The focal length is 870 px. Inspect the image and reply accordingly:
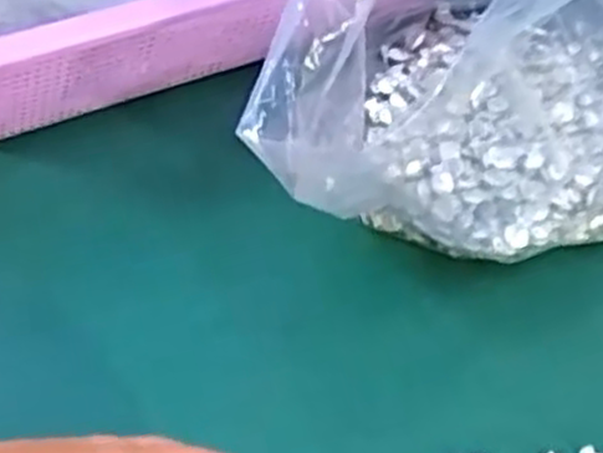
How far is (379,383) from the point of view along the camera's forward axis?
32.7 centimetres

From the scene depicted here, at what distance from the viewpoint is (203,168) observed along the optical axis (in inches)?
14.32

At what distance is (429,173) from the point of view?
1.106 ft

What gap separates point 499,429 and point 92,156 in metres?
0.19

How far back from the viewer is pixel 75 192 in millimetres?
342

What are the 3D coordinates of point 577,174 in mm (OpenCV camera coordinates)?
(100, -21, 346)

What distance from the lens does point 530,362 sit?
1.140 ft

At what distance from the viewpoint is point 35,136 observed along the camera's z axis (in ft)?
1.16

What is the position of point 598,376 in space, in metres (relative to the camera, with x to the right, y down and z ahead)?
(0.106, 0.053, 0.349)

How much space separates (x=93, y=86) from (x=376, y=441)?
6.82 inches

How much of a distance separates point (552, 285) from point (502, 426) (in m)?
0.07

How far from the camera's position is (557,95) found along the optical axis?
0.37 metres

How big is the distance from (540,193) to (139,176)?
154 mm

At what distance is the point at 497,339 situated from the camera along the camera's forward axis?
0.35 metres

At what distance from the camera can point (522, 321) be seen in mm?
357

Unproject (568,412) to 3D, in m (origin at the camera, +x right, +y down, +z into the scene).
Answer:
(0.092, 0.065, 0.337)
